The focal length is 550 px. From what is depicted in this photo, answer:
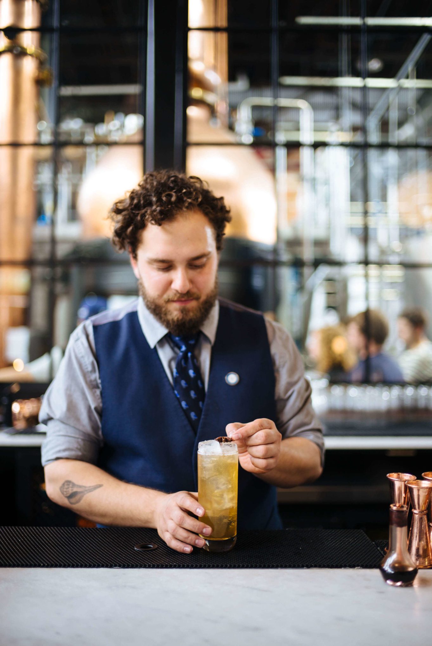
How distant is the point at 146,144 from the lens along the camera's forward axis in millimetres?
2660

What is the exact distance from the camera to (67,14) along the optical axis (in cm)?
631

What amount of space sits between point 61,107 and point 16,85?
5.97 m

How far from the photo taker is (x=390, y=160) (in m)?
9.02

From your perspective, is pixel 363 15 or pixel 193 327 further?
pixel 363 15

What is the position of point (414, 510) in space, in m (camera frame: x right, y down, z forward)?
(0.33, 0.31, 0.91)

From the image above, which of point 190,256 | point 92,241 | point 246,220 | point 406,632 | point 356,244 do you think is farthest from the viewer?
point 356,244

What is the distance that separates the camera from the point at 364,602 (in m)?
0.79

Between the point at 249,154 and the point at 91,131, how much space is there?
5251 millimetres

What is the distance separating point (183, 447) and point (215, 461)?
0.40 m

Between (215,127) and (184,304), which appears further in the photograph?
(215,127)

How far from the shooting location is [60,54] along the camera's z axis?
711 cm

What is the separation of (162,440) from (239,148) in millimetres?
1477

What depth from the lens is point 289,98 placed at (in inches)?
330

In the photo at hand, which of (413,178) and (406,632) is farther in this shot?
(413,178)

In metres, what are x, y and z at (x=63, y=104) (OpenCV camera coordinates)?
(-2.38, -3.42, 8.62)

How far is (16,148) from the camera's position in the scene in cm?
309

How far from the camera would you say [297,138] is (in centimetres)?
852

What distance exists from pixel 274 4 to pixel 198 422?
8.20ft

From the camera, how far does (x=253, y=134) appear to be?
14.3 feet

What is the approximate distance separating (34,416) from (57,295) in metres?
5.47

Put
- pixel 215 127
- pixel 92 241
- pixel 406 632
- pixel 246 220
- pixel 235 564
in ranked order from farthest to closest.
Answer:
1. pixel 92 241
2. pixel 215 127
3. pixel 246 220
4. pixel 235 564
5. pixel 406 632

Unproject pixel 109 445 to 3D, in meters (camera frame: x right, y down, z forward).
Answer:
(-0.27, 0.31, 1.38)
